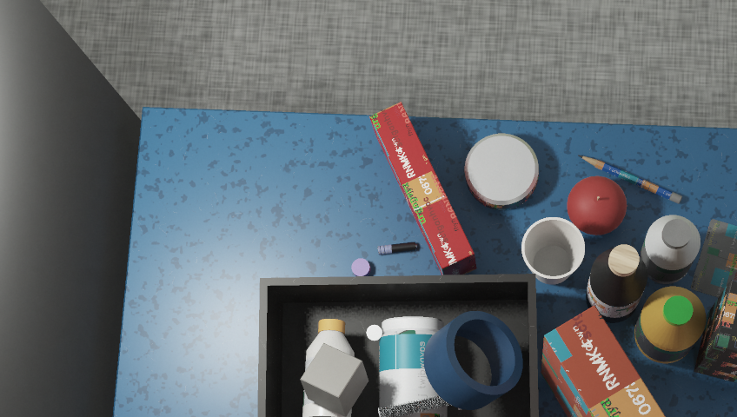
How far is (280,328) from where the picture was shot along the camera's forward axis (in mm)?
1870

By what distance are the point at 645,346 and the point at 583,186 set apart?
0.631 ft

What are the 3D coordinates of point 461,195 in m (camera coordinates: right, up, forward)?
(0.109, 0.015, 1.905)

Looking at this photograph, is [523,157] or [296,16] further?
[296,16]

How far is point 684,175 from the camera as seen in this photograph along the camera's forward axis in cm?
188.6

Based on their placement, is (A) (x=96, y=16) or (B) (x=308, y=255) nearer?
(B) (x=308, y=255)

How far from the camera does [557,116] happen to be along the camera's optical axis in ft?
9.394

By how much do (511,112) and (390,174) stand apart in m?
0.988

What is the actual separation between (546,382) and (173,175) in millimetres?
503

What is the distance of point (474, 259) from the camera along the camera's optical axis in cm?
182.7

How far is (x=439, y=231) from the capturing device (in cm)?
180.5

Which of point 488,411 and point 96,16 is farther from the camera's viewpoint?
point 96,16

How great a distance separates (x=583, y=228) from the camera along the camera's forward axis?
1842 mm

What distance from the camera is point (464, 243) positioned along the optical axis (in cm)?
179.9

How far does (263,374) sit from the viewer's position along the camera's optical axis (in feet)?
5.772

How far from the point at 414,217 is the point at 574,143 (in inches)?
8.15

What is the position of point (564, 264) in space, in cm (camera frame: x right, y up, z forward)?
(22.5, -6.4, 187.2)
